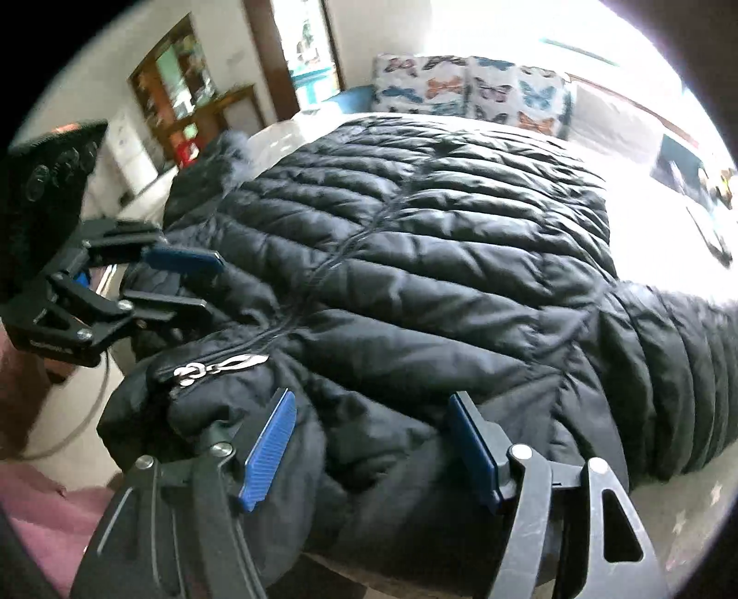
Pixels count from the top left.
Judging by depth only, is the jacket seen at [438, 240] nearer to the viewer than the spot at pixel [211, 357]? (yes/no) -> No.
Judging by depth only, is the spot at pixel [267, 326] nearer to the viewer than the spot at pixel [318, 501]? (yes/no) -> No.
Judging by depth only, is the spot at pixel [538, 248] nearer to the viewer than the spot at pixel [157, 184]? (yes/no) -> Yes.
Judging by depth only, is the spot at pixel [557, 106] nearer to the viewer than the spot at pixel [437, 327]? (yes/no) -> No.
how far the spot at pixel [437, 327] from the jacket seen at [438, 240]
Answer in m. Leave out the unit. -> 0.066
